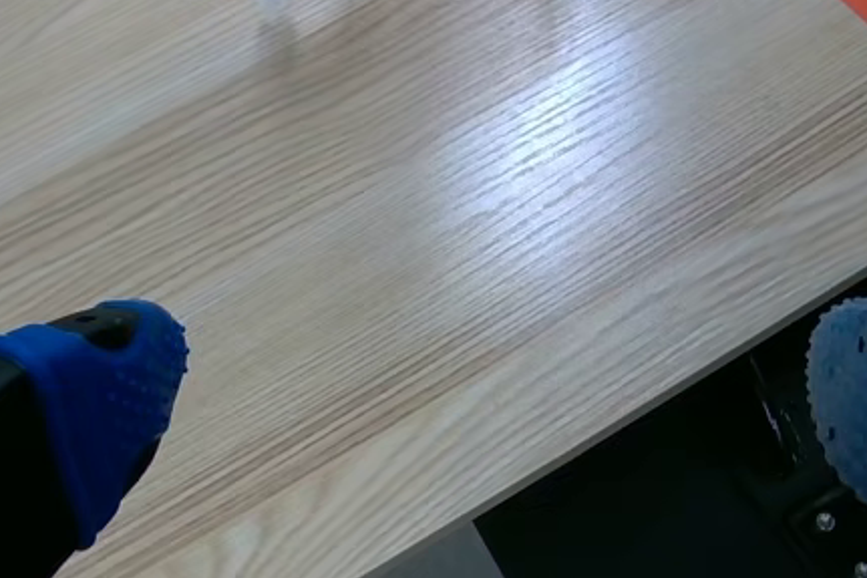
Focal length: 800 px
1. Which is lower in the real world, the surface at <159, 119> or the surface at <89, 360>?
The surface at <159, 119>
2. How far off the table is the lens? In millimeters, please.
Roughly 251 millimeters
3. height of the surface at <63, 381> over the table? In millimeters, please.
Roughly 176 millimeters
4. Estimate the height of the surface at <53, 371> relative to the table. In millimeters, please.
Roughly 177 millimeters
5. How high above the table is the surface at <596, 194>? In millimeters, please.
Roughly 0 millimeters
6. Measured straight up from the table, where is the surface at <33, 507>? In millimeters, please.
Roughly 173 millimeters
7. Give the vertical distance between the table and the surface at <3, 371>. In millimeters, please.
Roughly 180 millimeters
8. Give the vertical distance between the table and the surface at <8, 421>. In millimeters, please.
Roughly 180 millimeters
